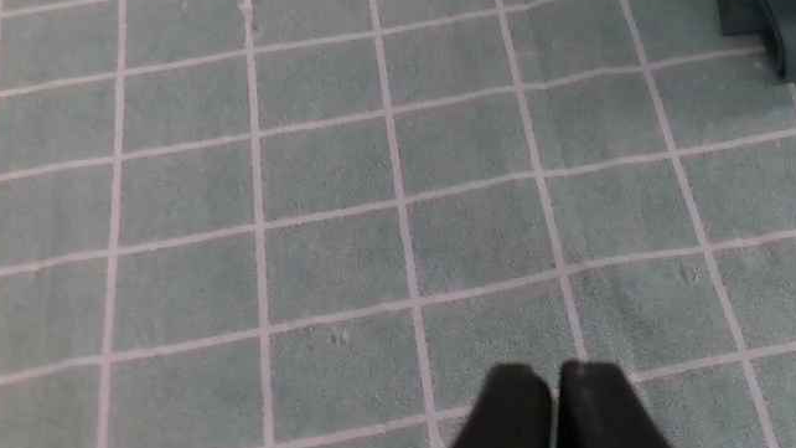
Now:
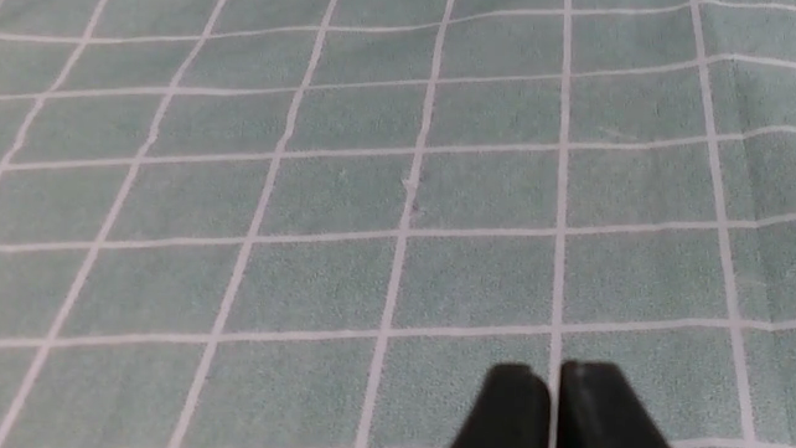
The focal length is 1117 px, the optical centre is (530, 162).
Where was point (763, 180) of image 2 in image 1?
out of view
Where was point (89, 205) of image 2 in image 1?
out of view
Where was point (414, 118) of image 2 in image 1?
out of view
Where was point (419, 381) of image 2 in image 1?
[291, 166]
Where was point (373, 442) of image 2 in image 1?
[267, 216]
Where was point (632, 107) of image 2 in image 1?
out of view
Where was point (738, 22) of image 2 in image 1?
out of view
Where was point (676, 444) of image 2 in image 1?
[487, 182]
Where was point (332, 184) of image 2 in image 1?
[178, 15]
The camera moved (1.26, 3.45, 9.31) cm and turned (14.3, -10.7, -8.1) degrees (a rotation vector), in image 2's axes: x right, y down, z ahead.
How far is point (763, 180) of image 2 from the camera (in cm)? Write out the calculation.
In image 1: out of view, so can't triangulate
Estimated depth ≈ 34.2 cm
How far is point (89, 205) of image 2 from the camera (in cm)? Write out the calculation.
In image 1: out of view, so can't triangulate
Estimated depth ≈ 36.1 cm
